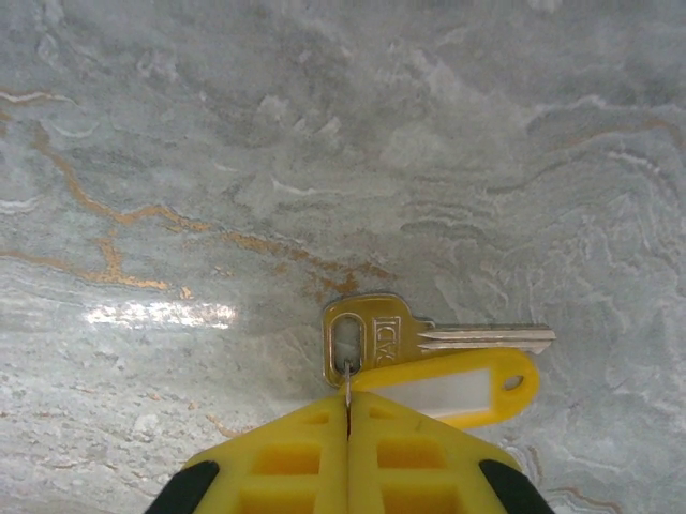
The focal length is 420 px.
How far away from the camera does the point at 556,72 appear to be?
0.078m

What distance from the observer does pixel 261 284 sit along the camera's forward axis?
92mm

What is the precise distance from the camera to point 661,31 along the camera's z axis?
0.250ft

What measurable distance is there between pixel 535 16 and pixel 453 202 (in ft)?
0.120

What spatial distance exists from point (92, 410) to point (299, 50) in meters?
0.098

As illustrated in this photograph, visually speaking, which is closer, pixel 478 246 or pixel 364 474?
pixel 364 474

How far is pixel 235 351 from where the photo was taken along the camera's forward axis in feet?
0.322

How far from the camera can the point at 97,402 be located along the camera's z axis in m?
0.103

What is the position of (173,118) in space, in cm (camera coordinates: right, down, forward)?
(-3.3, -2.7, 8.1)

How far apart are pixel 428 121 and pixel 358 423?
0.059m

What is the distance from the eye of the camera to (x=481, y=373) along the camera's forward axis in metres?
0.097

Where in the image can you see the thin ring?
[348, 393]

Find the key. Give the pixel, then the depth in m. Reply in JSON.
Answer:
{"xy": [370, 335], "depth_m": 0.096}

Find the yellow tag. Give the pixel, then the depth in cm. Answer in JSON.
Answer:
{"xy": [450, 389], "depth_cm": 10.0}

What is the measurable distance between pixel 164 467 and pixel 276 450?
56 mm

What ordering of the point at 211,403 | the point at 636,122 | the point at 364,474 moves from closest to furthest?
the point at 364,474, the point at 636,122, the point at 211,403

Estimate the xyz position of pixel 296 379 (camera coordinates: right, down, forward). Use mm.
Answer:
(-12, 29, 101)

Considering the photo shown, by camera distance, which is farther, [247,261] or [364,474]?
[247,261]

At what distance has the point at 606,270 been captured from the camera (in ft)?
0.300

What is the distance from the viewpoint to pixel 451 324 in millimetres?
96
